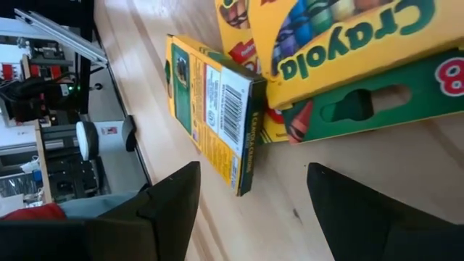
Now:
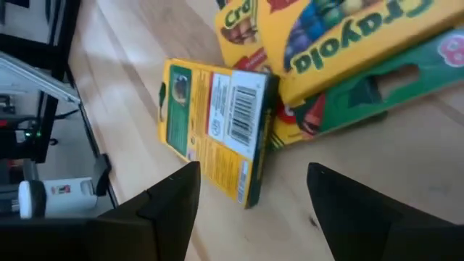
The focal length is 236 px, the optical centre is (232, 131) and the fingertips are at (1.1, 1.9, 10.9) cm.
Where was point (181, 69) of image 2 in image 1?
[181, 51]
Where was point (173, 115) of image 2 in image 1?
[178, 93]
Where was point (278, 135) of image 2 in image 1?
[267, 131]
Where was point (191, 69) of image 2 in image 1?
[188, 54]
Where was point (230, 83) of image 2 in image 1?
[220, 79]
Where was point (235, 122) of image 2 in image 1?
[225, 119]
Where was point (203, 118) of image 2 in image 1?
[201, 106]
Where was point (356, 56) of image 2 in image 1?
[341, 71]
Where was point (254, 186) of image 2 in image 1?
[244, 178]
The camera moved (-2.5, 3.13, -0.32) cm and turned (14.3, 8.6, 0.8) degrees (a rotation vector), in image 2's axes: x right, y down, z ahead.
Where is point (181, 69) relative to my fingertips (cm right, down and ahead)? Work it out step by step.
Same point in image 1: (181, 51)
Lens distortion: small
Without the rotation = (181, 51) rotated by (-14.3, -8.6, -0.8) degrees = (145, 112)
Disparity in y = 112 - 69 = 43 px
Pixels from centre = 112 - 131 = -19 px
Depth = (focal length × move down - pixels from centre × move ahead) / disparity = (236 × 3.13 - (-19) × (-0.32)) / 43 = (738.68 - 6.08) / 43 = 732.6 / 43 = 17.0 cm
Right of the camera = (x - centre x) × depth / focal length = (181 - 232) × 17.0 / 236 = -3.7 cm
Down from the camera = (y - centre y) × depth / focal length = (69 - 131) × 17.0 / 236 = -4.5 cm
Offset = (right, down, depth) - fingertips = (-3.7, -4.5, 17.0) - (1.1, 1.9, 10.9) = (-4.8, -6.4, 6.1) cm
Between the fingers? no
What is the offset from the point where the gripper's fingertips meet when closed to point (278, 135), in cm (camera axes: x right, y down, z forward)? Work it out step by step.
Same point in image 1: (267, 131)
Lens distortion: small
Without the rotation = (267, 131) rotated by (-14.3, -8.6, -0.8) degrees = (232, 191)
Disparity in y = 191 - 135 = 56 px
Pixels from centre = 191 - 131 = 60 px
Depth = (focal length × move down - pixels from centre × move ahead) / disparity = (236 × 3.13 - 60 × (-0.32)) / 56 = (738.68 - (-19.2)) / 56 = 757.88 / 56 = 13.5 cm
Right of the camera = (x - centre x) × depth / focal length = (278 - 232) × 13.5 / 236 = 2.6 cm
Down from the camera = (y - centre y) × depth / focal length = (135 - 131) × 13.5 / 236 = 0.2 cm
Offset = (right, down, depth) - fingertips = (2.6, 0.2, 13.5) - (1.1, 1.9, 10.9) = (1.5, -1.7, 2.6) cm
Between the fingers? no
